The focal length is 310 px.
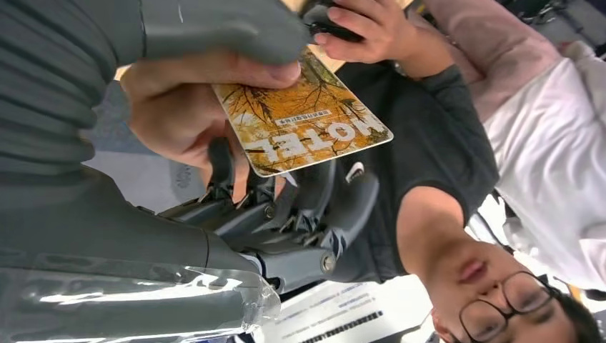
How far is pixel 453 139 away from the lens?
0.546 meters

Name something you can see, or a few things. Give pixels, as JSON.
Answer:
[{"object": "card", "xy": [304, 115]}]
